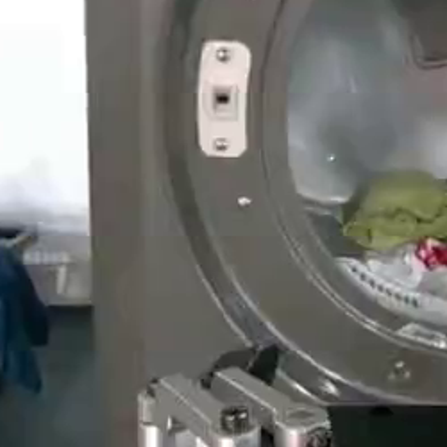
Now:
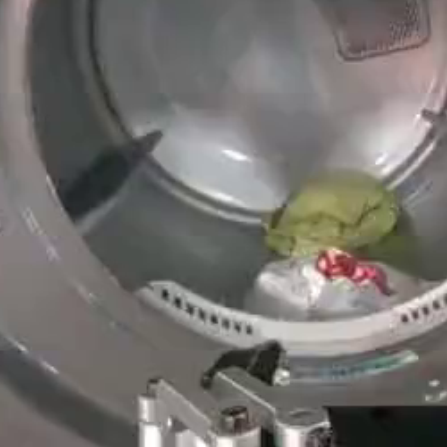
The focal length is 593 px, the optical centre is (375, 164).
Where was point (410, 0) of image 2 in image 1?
out of view
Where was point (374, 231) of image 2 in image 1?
[445, 228]
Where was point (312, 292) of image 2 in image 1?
[416, 278]
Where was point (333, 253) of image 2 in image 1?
[430, 244]
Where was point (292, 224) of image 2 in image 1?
[368, 217]
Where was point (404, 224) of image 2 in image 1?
out of view
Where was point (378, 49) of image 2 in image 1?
out of view
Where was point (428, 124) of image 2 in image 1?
out of view
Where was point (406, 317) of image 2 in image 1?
out of view
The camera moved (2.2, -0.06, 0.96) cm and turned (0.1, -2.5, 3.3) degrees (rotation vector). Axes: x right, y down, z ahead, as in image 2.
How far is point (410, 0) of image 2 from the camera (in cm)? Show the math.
In image 1: out of view, so can't triangulate
Depth by eye ~ 12.7 cm
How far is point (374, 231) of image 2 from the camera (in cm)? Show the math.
In image 1: (445, 228)
Lens distortion: small
Without the rotation = (445, 228) rotated by (-0.1, 2.5, -3.3) degrees = (475, 225)
Disparity in x = 475 - 374 = 101 px
Pixels from centre = 475 - 375 = 100 px
Depth = (focal length * move right - pixels from centre * move ahead) / disparity = (593 * 2.2 - 100 * 0.96) / 101 = (1304.6 - 96) / 101 = 1208.6 / 101 = 12.0 cm
